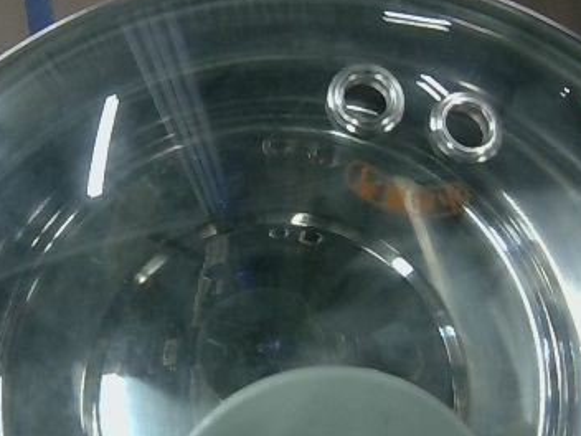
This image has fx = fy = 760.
The spot at pixel (x=91, y=58) vs the spot at pixel (x=423, y=400), which is nearer the lens?
the spot at pixel (x=423, y=400)
Which is further off, the spot at pixel (x=197, y=93) or the spot at pixel (x=32, y=372)?
the spot at pixel (x=32, y=372)
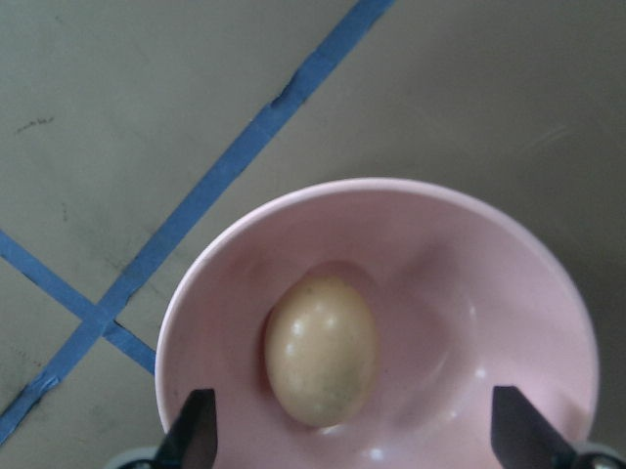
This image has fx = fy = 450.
The spot at pixel (x=563, y=248) vs the spot at pixel (x=184, y=303), which is nearer the lens?
the spot at pixel (x=184, y=303)
Which is further off, the spot at pixel (x=394, y=193) or the spot at pixel (x=596, y=180)?
the spot at pixel (x=596, y=180)
